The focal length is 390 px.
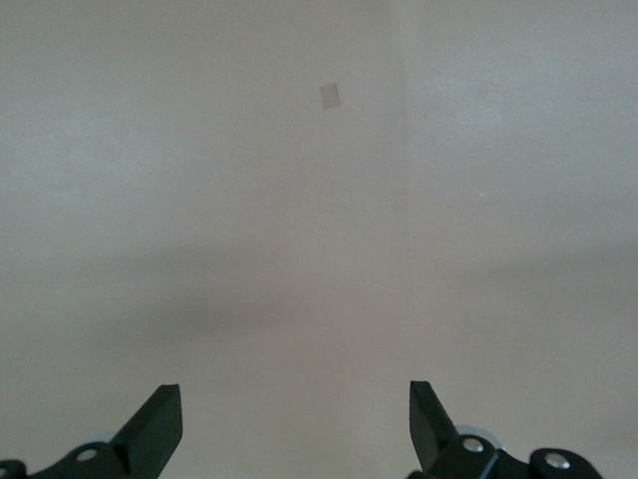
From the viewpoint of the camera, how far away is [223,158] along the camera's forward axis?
51.9 centimetres

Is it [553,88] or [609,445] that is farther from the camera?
[609,445]

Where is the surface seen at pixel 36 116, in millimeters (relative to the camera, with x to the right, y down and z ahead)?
(-378, -169, 506)

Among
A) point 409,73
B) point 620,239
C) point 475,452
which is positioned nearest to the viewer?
point 475,452

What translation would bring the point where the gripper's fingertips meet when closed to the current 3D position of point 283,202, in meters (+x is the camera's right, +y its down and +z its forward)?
(-0.042, -0.120, 0.367)

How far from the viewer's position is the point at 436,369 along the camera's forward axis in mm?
581

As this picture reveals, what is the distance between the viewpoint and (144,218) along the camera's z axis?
1.753 ft

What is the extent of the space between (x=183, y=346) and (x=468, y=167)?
1.578 ft

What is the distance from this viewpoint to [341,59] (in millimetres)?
496

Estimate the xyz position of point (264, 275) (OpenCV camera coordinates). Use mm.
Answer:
(-82, 46, 552)

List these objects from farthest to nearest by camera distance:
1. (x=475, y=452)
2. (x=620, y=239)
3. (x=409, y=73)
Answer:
(x=620, y=239)
(x=409, y=73)
(x=475, y=452)

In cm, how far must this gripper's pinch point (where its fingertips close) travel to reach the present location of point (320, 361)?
43.0

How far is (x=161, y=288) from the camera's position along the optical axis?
554mm

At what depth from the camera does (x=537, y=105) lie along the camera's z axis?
0.507 meters

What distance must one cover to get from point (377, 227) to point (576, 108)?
0.306 metres

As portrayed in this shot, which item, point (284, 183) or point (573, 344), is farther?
point (573, 344)

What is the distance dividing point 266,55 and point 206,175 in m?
0.174

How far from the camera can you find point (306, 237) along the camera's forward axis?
54.1 centimetres

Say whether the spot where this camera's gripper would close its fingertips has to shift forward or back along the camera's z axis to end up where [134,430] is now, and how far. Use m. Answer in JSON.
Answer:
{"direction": "back", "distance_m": 0.048}

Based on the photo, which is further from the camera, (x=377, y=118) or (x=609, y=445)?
(x=609, y=445)

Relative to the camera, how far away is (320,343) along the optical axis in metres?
0.573

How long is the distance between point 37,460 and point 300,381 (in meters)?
0.437

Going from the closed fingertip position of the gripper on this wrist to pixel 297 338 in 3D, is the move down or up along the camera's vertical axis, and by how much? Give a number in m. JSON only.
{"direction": "down", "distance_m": 0.078}

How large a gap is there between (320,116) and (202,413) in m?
0.476

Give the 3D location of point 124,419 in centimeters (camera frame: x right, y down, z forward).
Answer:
(-30.7, 27.2, 59.4)

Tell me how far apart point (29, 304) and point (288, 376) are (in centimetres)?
39.3

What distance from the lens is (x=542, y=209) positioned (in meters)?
0.534
